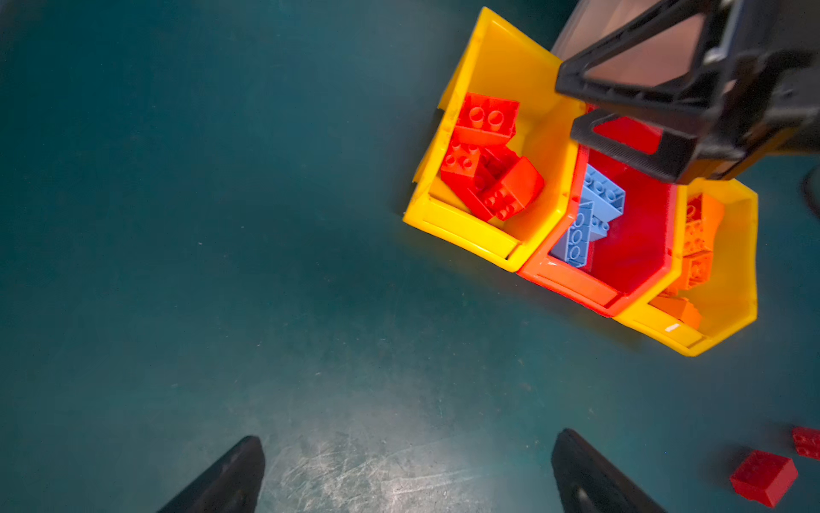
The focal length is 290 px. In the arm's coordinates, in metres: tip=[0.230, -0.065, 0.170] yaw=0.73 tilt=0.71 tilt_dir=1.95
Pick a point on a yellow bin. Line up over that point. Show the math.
Yellow bin: at (505, 68)
Spot straight below the gripper: (348, 377)
Error right in the image ≈ 0.131 m
Error up in the image ≈ 0.262 m
Image right, in the arm's axes = (cos(yaw), sin(yaw)) = (cos(0.73), sin(0.73)) = (0.745, 0.667)
Image up, in the arm's axes = (-sin(yaw), cos(yaw)) = (-0.667, 0.745)
Move = error right * image right + error up * image up = 0.131 * (0.745, 0.667) + 0.262 * (-0.667, 0.745) = (-0.077, 0.283) m
New position = tip + move = (0.230, -0.065) + (-0.077, 0.283) = (0.153, 0.218) m
Distance to move = sqrt((-0.077)^2 + 0.283^2) = 0.293 m
Lined up to begin with (within 0.02 m)? 0.293 >= 0.02, so no
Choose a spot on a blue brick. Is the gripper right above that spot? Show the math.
Blue brick: at (602, 191)
Spot straight below the gripper: (348, 377)
Error right in the image ≈ 0.246 m
Error up in the image ≈ 0.166 m
Image right, in the arm's axes = (cos(yaw), sin(yaw)) = (cos(0.73), sin(0.73)) = (0.745, 0.667)
Image up, in the arm's axes = (-sin(yaw), cos(yaw)) = (-0.667, 0.745)
Move = error right * image right + error up * image up = 0.246 * (0.745, 0.667) + 0.166 * (-0.667, 0.745) = (0.073, 0.288) m
New position = tip + move = (0.230, -0.065) + (0.073, 0.288) = (0.303, 0.223) m
Distance to move = sqrt(0.073^2 + 0.288^2) = 0.297 m
Lined up (within 0.02 m)? 0.297 >= 0.02, so no
